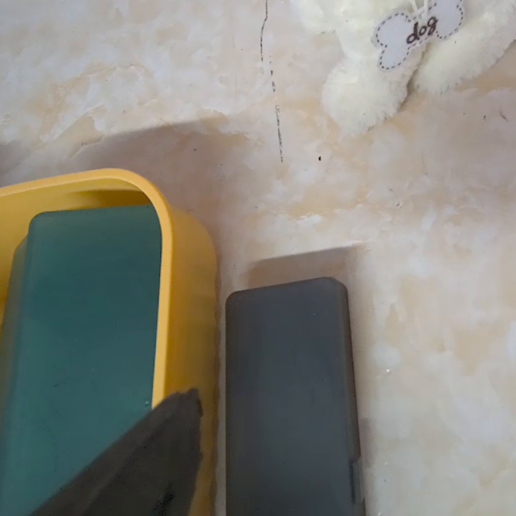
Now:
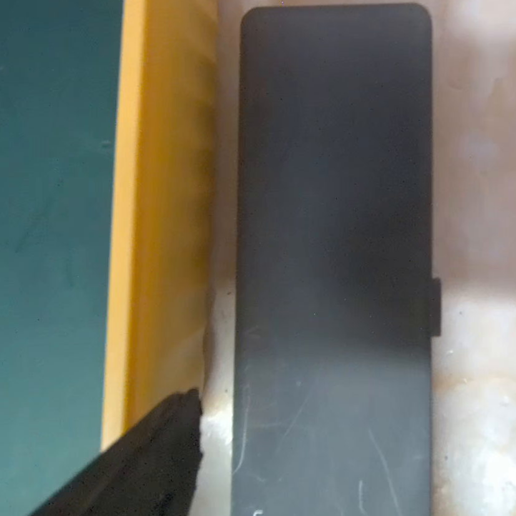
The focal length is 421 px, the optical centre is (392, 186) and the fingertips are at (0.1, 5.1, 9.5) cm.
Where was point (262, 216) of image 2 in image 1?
[241, 433]
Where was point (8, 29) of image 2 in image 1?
[95, 347]
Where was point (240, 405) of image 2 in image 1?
out of view
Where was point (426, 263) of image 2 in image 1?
[356, 442]
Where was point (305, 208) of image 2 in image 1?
[267, 422]
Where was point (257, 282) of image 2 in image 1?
[238, 482]
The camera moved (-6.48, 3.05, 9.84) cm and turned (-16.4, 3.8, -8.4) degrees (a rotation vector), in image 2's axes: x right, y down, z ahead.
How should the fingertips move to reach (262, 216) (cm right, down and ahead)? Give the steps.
In image 1: (241, 433)
Lens distortion: small
With the camera's turn undone = (241, 433) rotated by (16.4, -3.8, 8.4) degrees = (203, 272)
Shift in x = 203 - 262 = -59 px
Pixels from centre = 203 - 392 = -189 px
Depth = (focal length · move right - pixels from centre · move ahead) / shift = (421 · (-6.48) - (-189) · 9.84) / (-59) = (-2728.08 - (-1859.76)) / (-59) = -868.32 / (-59) = 14.7 cm
Right of the camera = (x - centre x) · depth / focal length = (262 - 392) · 14.7 / 421 = -4.5 cm
Down from the camera = (y - centre y) · depth / focal length = (216 - 186) · 14.7 / 421 = 1.0 cm
Offset = (right, down, depth) - fingertips = (-4.5, 1.0, 14.7) - (0.1, 5.1, 9.5) = (-4.6, -4.1, 5.2) cm
Between the fingers? no
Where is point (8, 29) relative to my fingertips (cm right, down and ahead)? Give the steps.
In image 1: (95, 347)
Lens distortion: small, but non-square pixels can throw off triangulation
Depth ≈ 11.7 cm
Right of the camera ≈ -10.7 cm
Down from the camera ≈ -4.1 cm
Offset = (right, down, depth) - fingertips = (-10.7, -4.1, 11.7) - (0.1, 5.1, 9.5) = (-10.8, -9.2, 2.2) cm
Between the fingers? no
